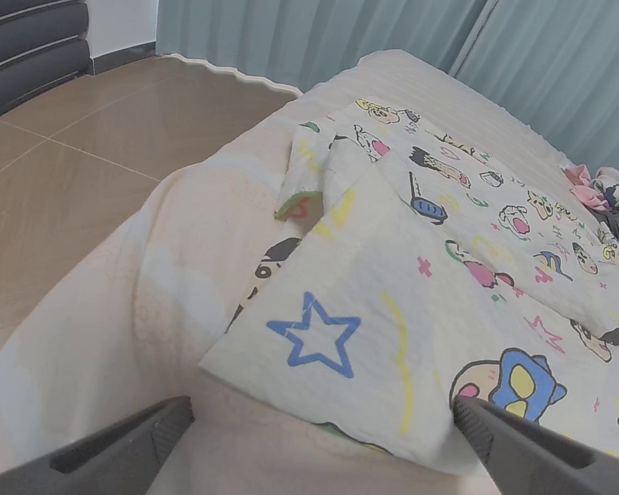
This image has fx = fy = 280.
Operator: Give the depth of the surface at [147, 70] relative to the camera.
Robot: Along the camera's viewing axis, the surface at [147, 70] is 49.2 in out.
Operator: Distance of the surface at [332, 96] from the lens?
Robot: The range from the camera to the surface at [332, 96] is 11.3 in.
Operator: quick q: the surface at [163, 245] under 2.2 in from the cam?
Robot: Nope.
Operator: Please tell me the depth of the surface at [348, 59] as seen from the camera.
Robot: The camera depth at the surface at [348, 59] is 50.8 in.
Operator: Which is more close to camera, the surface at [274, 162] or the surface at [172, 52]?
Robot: When the surface at [274, 162] and the surface at [172, 52] are compared by distance to the camera, the closer is the surface at [274, 162].
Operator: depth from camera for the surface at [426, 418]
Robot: Looking through the camera, the surface at [426, 418] is about 3.0 in away.
